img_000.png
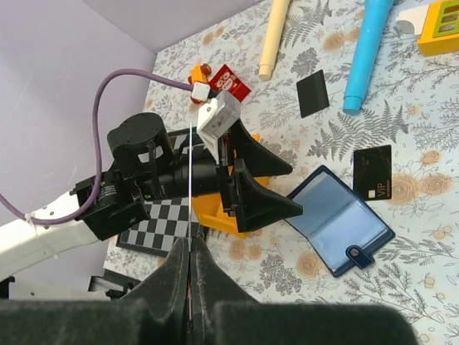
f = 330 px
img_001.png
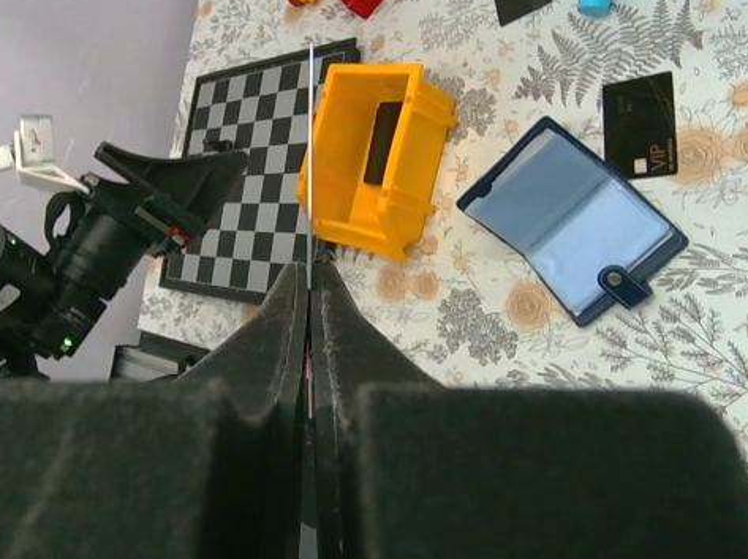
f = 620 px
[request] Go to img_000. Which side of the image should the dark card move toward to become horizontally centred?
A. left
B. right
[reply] A
